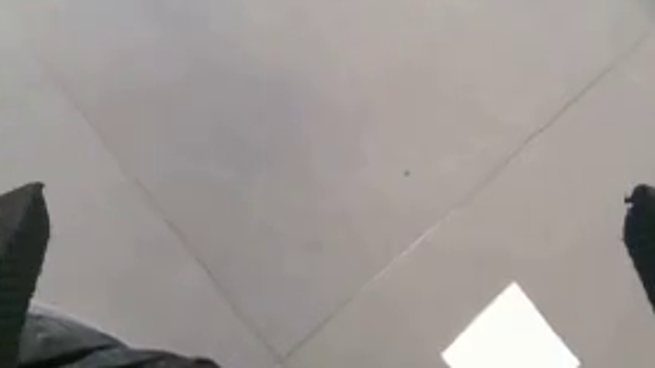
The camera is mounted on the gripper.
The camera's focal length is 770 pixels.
1. Estimate the distance between the camera and pixel [187, 185].
21 inches or so.
2. Estimate the distance between the camera and pixel [557, 15].
26 inches or so.
3. Estimate the distance between the camera and pixel [177, 116].
21 inches or so.
4. Estimate the distance between the camera and pixel [180, 258].
20 inches or so.
5. Estimate the distance between the camera and pixel [392, 314].
22 inches or so.
6. Estimate the distance between the camera and pixel [634, 130].
26 inches or so.
